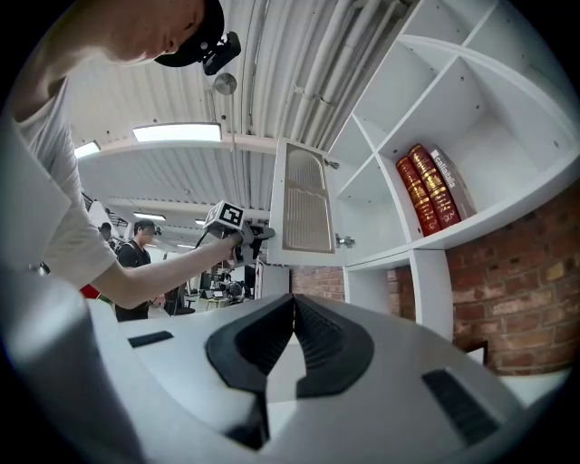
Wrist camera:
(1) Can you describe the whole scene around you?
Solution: Your black gripper fingers are in the foreground, with a white shelving unit on the right that has an open door and some red and grey books on a shelf. On the left, a person in a white T-shirt and black headgear reaches out with a device bearing a black-and-white marker, and someone in dark clothes stands further back. The room has a white corrugated ceiling with pipes and lights, and a brick wall below the shelves.
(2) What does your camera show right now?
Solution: A person in a white T-shirt is reaching out with a gripper-like device near the open door of a white shelving unit, in a room with a brick wall.
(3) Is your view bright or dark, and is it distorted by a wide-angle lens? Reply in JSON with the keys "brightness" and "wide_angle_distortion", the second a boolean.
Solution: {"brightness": "bright", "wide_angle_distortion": true}
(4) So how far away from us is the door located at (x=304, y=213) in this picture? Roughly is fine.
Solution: ~0.5 m
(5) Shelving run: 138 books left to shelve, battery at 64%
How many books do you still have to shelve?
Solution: I still have 138 books left to shelve.
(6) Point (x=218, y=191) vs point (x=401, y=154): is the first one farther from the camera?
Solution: yes
